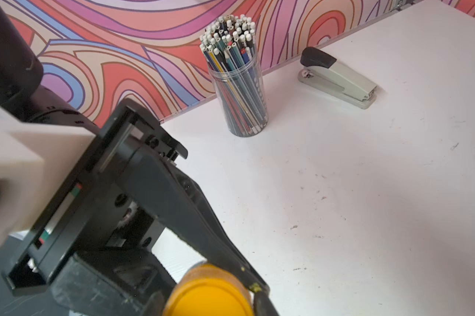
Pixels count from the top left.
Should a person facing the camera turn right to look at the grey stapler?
no
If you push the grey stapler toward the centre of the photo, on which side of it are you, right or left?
right
